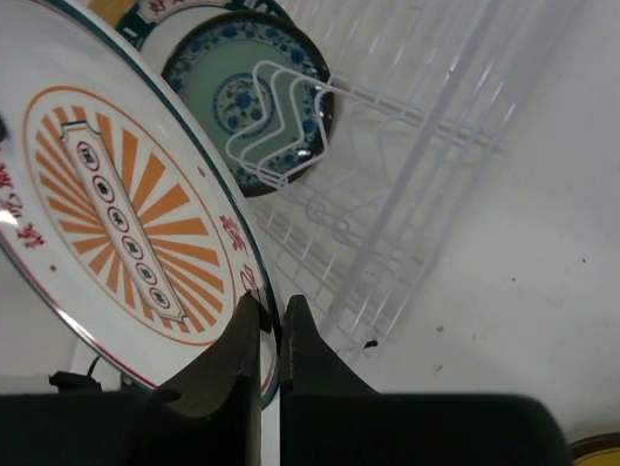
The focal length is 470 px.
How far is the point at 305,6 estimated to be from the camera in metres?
0.47

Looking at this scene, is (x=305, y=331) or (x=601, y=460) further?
(x=601, y=460)

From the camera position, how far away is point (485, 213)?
1.013 feet

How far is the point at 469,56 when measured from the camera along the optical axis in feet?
1.07

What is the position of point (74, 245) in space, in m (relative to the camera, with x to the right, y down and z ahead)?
(-0.107, 0.006, 0.206)

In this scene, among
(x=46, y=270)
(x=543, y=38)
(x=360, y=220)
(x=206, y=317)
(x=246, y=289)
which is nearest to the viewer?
(x=246, y=289)

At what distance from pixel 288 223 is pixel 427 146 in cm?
15.5

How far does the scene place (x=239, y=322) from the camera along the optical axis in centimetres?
11.5

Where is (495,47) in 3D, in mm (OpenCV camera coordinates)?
(126, -126, 320)

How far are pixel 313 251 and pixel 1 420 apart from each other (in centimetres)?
38.6

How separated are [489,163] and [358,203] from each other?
0.370 ft

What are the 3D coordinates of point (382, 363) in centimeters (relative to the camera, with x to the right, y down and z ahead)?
(5.5, 9.8, 34.8)

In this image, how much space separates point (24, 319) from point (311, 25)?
640 millimetres

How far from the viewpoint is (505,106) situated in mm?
310

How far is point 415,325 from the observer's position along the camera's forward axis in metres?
0.33

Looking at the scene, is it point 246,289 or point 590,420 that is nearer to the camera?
point 246,289

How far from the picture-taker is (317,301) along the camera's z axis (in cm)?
40.6

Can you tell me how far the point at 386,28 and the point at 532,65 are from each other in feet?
0.45

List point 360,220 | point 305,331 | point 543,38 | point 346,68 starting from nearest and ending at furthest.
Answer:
point 305,331
point 543,38
point 360,220
point 346,68

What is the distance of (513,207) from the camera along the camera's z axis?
0.971ft

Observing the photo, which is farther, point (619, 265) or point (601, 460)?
point (619, 265)

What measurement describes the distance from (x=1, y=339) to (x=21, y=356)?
0.157 ft

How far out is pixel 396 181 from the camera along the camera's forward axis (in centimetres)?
36.3
